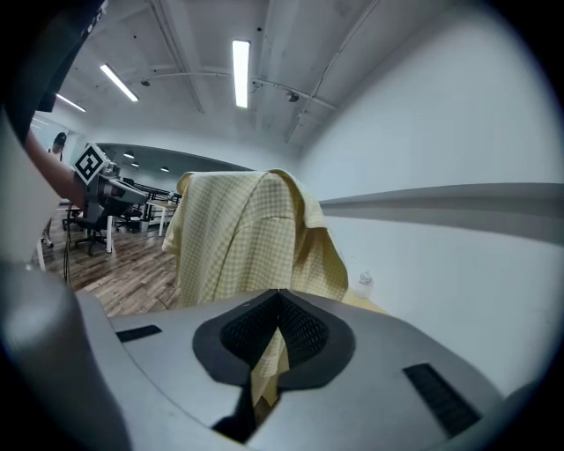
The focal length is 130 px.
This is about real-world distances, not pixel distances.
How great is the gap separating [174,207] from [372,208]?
14.456 ft

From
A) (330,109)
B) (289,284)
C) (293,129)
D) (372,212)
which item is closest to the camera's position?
(289,284)

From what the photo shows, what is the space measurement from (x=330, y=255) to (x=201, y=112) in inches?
177.33

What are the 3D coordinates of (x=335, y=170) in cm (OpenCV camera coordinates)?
(63.8, -64.2, 145.3)

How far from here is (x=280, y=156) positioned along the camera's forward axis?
10.608ft

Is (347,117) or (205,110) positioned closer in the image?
(347,117)

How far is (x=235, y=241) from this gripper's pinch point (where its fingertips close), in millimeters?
67

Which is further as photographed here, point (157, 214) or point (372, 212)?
point (157, 214)

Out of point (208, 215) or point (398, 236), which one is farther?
point (398, 236)

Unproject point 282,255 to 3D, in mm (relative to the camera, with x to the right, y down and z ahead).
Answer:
(1, 38, 159)

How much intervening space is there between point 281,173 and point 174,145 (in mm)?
4194

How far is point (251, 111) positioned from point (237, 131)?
651 mm

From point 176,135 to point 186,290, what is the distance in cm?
430.4

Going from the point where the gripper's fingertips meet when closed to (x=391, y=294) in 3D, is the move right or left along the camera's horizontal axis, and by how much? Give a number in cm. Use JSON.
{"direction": "right", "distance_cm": 70.2}

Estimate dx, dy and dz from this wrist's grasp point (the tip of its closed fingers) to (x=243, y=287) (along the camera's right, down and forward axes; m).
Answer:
(-0.037, 0.021, 0.040)

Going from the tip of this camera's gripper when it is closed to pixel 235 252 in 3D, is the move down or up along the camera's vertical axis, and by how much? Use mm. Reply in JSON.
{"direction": "up", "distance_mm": 22}

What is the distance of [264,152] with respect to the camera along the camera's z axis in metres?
3.144

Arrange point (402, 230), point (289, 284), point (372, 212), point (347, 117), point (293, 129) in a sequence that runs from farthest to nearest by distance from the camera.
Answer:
point (293, 129)
point (347, 117)
point (372, 212)
point (402, 230)
point (289, 284)

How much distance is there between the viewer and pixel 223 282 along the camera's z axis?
0.137 metres

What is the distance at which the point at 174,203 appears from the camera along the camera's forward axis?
3642 millimetres

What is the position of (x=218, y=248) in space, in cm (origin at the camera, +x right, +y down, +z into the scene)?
(-7.0, 2.7, 14.1)

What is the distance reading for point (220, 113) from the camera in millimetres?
2712

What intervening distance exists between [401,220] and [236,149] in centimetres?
350.4

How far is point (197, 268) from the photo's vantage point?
0.544ft

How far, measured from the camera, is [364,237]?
1005 mm

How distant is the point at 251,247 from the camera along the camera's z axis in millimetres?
152

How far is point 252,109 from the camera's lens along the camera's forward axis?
2420 mm
